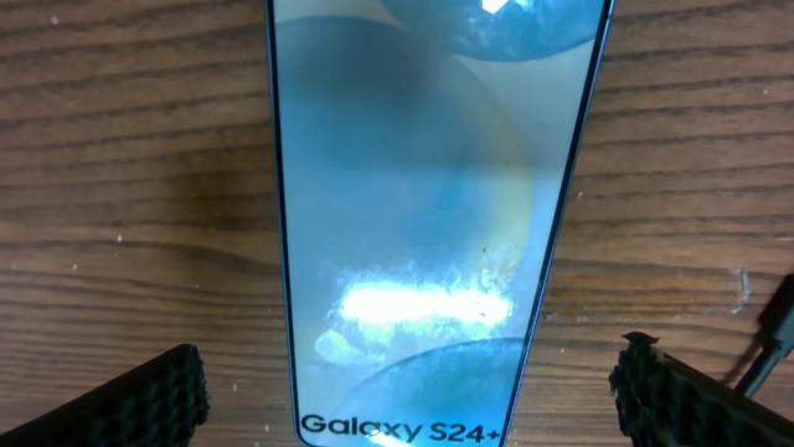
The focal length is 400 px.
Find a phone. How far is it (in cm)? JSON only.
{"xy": [431, 91], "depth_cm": 9.3}
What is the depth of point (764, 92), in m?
0.101
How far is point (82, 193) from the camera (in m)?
0.115
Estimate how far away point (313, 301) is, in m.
0.119
